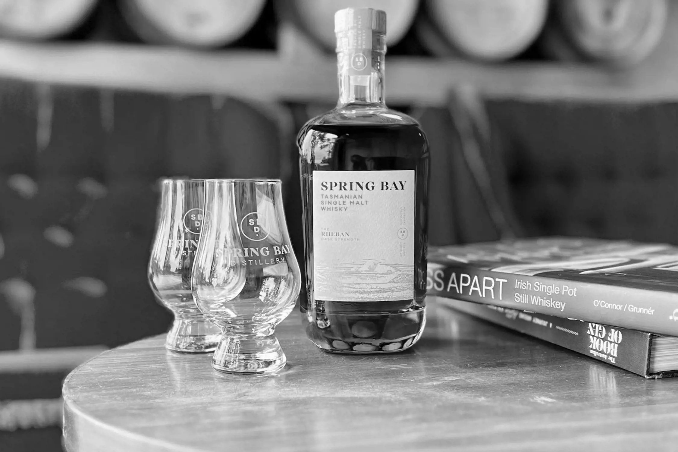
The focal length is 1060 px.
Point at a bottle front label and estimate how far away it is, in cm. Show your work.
Location: (364, 236)
Endpoints: (362, 301), (364, 171)
Size in pixels = √((364 − 362)² + (301 − 171)²) = 130 px
Physical size ≈ 8.5 cm
Depth = focal length × physical size / size in pixels = 1060 × 8.5 / 130 = 69.3 cm
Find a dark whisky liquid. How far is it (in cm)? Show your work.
Location: (365, 315)
Endpoints: (363, 126), (365, 352)
Size in pixels = √((365 − 363)² + (352 − 126)²) = 226 px
Physical size ≈ 15.1 cm
Depth = focal length × physical size / size in pixels = 1060 × 15.1 / 226 = 70.8 cm
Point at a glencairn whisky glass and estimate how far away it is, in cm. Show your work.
Location: (245, 272)
Endpoints: (241, 179), (249, 373)
Size in pixels = √((249 − 241)² + (373 − 179)²) = 194 px
Physical size ≈ 12.0 cm
Depth = focal length × physical size / size in pixels = 1060 × 12.0 / 194 = 65.6 cm
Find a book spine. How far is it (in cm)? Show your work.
Location: (569, 335)
Endpoints: (437, 298), (648, 355)
Size in pixels = √((648 − 437)² + (355 − 298)²) = 219 px
Physical size ≈ 14.4 cm
Depth = focal length × physical size / size in pixels = 1060 × 14.4 / 219 = 69.7 cm
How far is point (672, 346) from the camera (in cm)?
64.6
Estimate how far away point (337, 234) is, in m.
0.693
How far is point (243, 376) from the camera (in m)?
0.657
